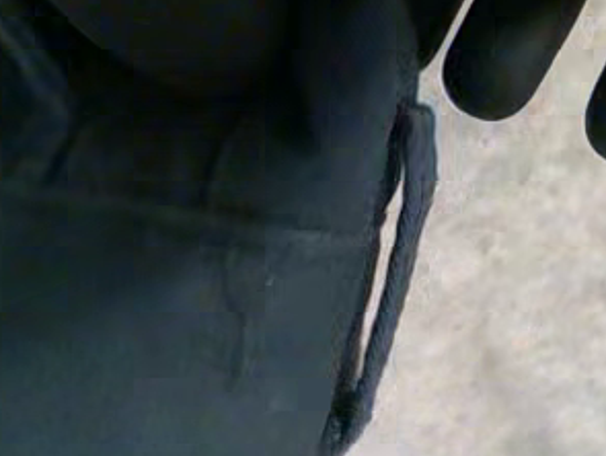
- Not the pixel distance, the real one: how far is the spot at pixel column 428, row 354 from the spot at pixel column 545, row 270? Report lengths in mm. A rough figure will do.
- 115 millimeters.
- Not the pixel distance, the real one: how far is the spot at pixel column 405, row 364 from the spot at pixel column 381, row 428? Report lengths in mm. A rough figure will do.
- 56 millimeters.
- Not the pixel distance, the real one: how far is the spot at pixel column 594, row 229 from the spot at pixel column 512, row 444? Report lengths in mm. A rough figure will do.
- 178 millimeters.
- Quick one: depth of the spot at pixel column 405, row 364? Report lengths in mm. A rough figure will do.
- 660 millimeters.
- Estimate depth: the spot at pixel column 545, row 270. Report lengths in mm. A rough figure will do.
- 615 millimeters.
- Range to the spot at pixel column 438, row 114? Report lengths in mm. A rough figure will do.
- 645 millimeters.
